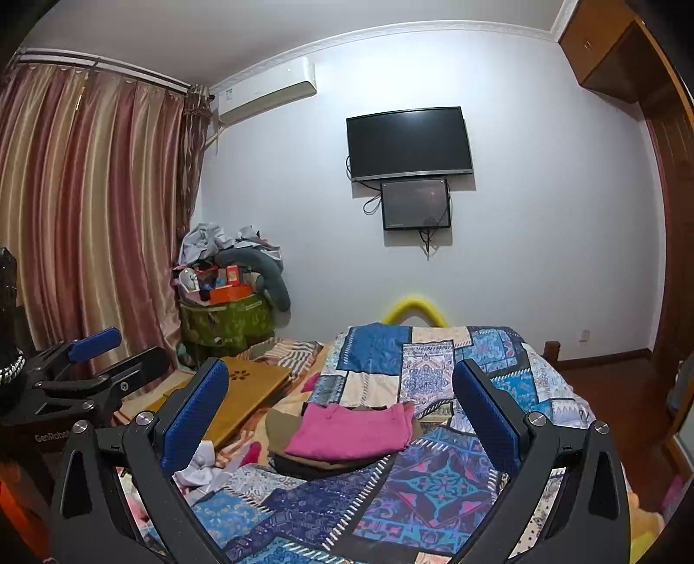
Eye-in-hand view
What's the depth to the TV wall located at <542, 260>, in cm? approximately 129.3 cm
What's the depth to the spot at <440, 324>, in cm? approximately 156.1 cm
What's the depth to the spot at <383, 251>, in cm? approximately 162.9 cm
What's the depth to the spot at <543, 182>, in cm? approximately 119.7 cm
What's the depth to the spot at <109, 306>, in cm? approximately 115.3 cm
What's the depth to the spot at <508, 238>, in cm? approximately 135.1 cm
